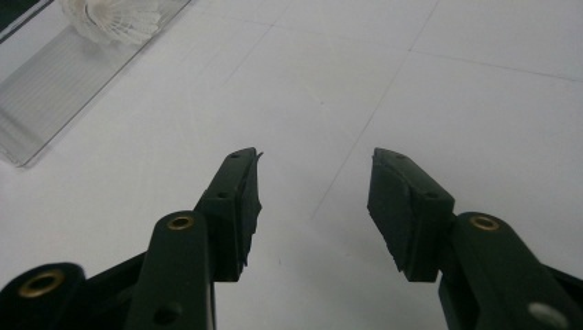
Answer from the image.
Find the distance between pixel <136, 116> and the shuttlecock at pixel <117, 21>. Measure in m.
0.128
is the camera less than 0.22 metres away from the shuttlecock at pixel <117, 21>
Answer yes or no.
No.
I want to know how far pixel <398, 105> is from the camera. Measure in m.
0.186
